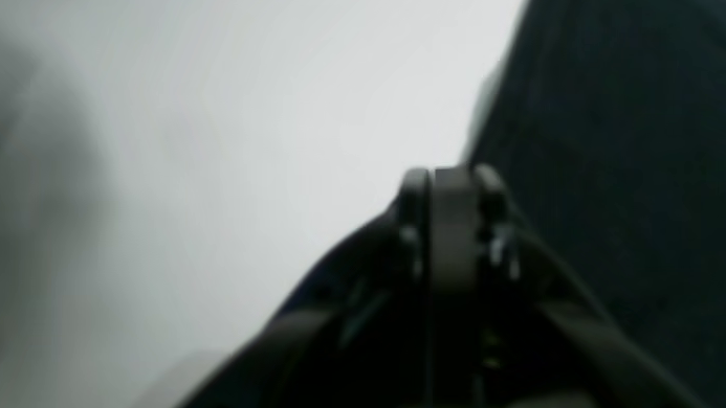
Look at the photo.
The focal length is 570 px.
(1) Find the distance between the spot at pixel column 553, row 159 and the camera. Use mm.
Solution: 281 mm
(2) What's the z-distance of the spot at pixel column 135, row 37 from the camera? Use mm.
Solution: 294 mm
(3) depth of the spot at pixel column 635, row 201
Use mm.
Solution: 278 mm
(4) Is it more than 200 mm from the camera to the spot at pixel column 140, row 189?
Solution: Yep
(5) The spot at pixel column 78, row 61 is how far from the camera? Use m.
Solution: 0.289 m
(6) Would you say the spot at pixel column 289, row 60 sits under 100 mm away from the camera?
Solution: Nope
